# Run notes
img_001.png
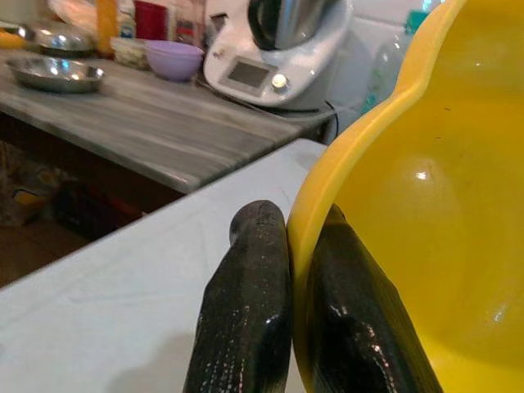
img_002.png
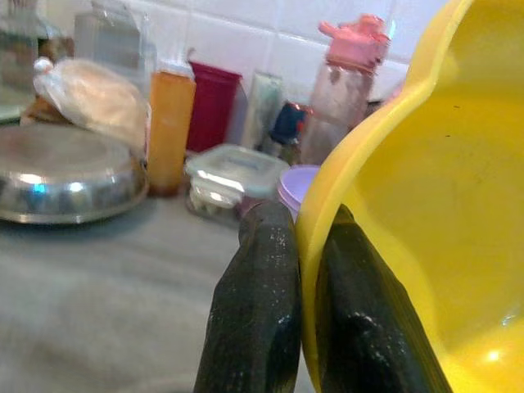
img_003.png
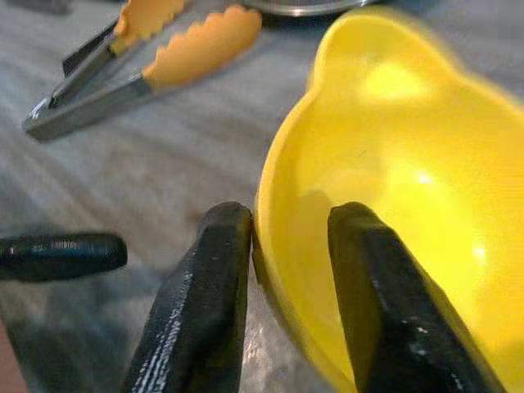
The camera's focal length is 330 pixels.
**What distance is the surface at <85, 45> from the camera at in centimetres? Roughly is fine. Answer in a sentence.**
The camera's distance to the surface at <85, 45> comes out to 26 cm.

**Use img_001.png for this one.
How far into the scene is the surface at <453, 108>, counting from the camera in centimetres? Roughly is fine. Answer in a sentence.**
The surface at <453, 108> has a depth from the camera of 13 cm.

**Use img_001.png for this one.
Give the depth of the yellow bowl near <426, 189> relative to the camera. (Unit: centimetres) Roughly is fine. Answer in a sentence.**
The distance from the camera to the yellow bowl near <426, 189> is 13 cm.

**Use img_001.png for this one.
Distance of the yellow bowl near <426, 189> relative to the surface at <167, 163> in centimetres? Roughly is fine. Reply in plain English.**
Straight-line distance, the surface at <167, 163> to the yellow bowl near <426, 189>: 33 cm.

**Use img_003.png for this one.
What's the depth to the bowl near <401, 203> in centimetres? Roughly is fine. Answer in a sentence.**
The bowl near <401, 203> lies at roughly 15 cm from the camera.

